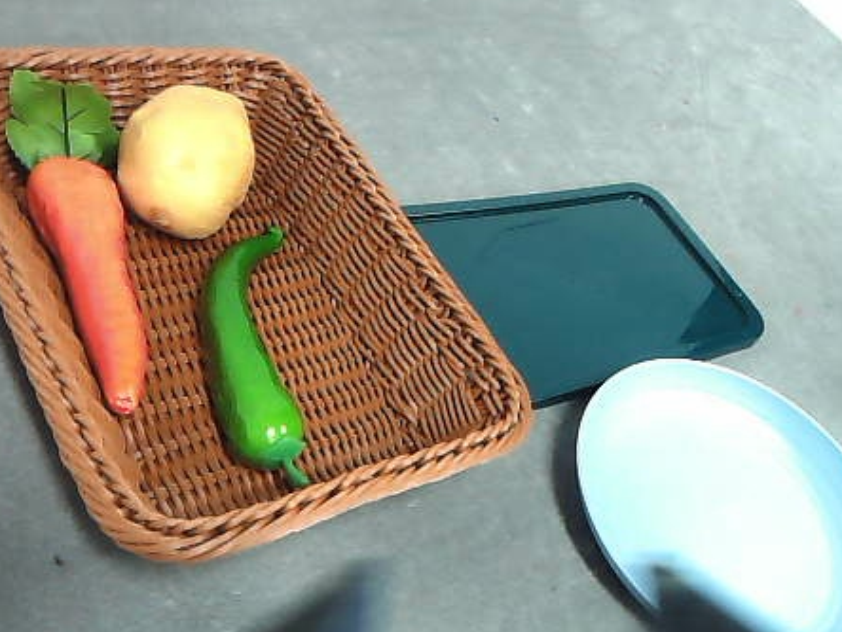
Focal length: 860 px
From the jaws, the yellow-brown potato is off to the left as seen in the photo.
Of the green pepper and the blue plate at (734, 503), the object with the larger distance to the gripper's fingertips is the blue plate.
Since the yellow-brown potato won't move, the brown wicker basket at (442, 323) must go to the left in the image to meet it.
